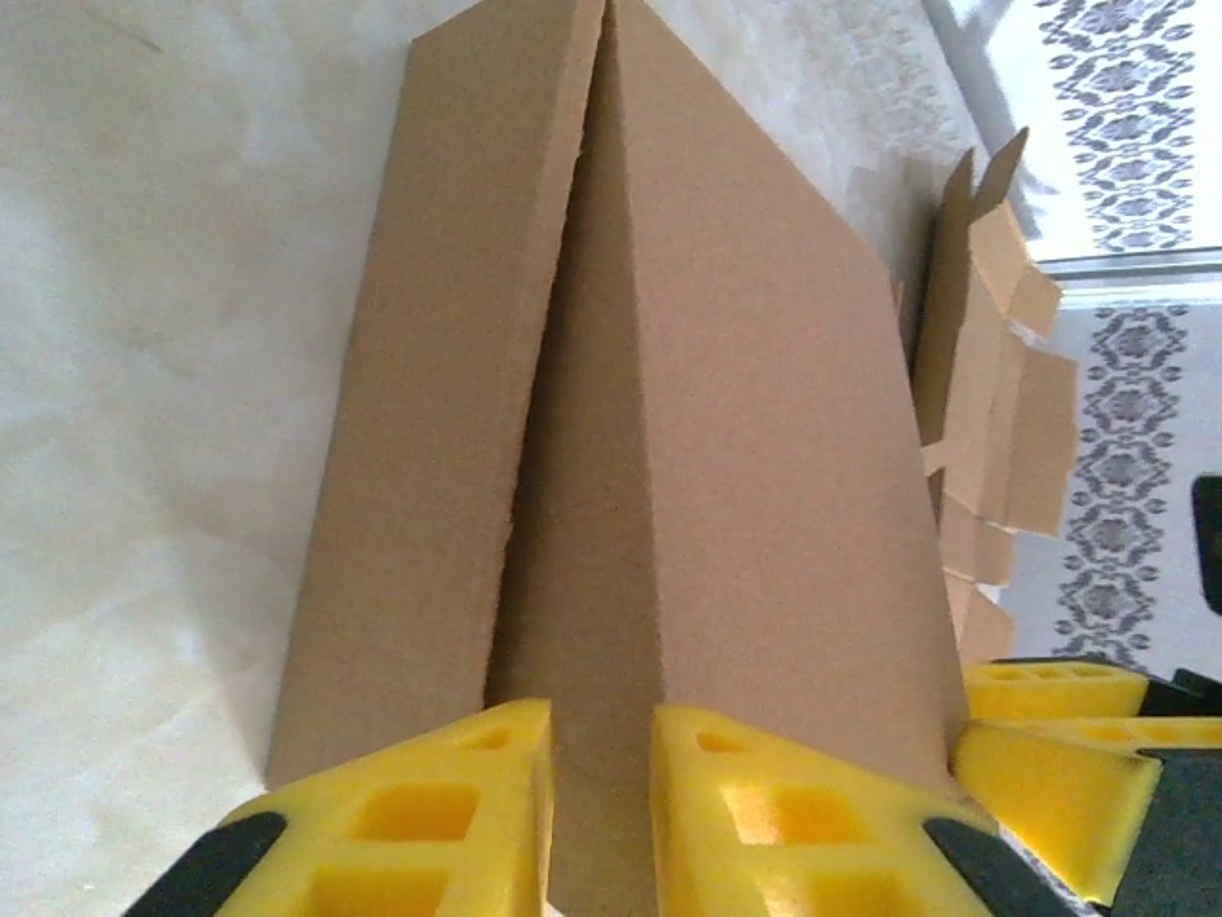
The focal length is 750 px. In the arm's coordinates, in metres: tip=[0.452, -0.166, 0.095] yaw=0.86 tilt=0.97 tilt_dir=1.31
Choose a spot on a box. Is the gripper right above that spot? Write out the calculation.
Box: at (764, 383)
Where the gripper would land: (476, 694)
Offset right in the image ≈ 0.057 m
Offset up in the image ≈ 0.046 m
Image right, in the arm's axes = (cos(yaw), sin(yaw)) = (cos(0.86), sin(0.86)) = (0.652, 0.758)
Image up, in the arm's axes = (-sin(yaw), cos(yaw)) = (-0.758, 0.652)
Move = offset right × image right + offset up × image up = 0.057 × (0.652, 0.758) + 0.046 × (-0.758, 0.652) = (0.002, 0.073) m
New position = tip + move = (0.452, -0.166) + (0.002, 0.073) = (0.454, -0.093) m
Distance to move = √(0.002² + 0.073²) = 0.073 m
Lined up (within 0.02 m)? 0.073 ≥ 0.02, so no
